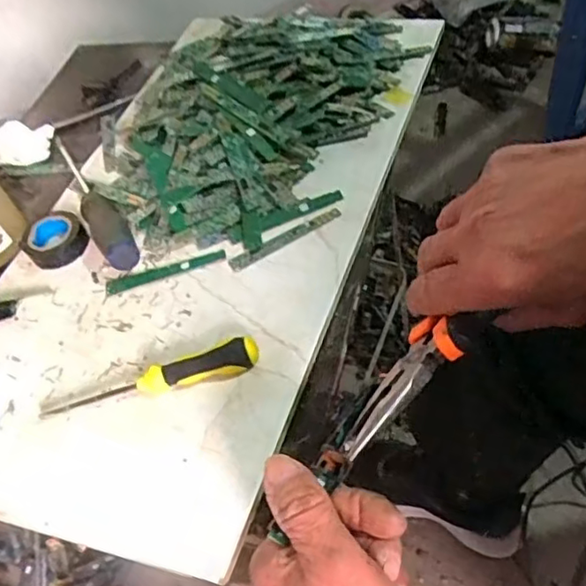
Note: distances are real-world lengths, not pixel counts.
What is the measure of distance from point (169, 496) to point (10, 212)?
11.81 inches

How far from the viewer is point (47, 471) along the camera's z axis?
16.23 inches

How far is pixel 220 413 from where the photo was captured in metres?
0.42

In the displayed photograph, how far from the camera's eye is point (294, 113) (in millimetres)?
561

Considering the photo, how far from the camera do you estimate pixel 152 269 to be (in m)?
0.52

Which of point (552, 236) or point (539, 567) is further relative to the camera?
point (539, 567)

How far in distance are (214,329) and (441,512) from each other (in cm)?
40.4

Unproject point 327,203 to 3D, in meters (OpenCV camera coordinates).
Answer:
(0.030, -0.070, 0.520)

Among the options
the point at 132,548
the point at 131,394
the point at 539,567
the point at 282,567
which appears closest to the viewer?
the point at 282,567

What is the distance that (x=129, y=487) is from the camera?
0.40 meters

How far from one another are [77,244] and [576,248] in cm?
41.7

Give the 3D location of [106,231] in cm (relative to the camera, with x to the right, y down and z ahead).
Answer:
(-14.5, -4.4, 51.4)

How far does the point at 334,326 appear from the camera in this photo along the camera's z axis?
1.506ft

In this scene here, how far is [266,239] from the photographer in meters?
0.51

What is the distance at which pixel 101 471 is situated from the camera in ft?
1.33

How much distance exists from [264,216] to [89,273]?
150 mm

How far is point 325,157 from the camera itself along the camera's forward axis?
0.56 meters

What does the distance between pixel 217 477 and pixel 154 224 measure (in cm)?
23.9

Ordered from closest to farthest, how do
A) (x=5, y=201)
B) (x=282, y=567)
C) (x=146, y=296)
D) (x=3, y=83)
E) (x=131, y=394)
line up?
(x=282, y=567), (x=131, y=394), (x=146, y=296), (x=5, y=201), (x=3, y=83)

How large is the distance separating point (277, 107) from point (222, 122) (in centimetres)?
4.9

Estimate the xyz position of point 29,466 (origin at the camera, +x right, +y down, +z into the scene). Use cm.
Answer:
(-17.4, 11.7, 41.7)

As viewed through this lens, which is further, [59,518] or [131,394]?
[131,394]

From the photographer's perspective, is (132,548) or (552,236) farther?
(132,548)
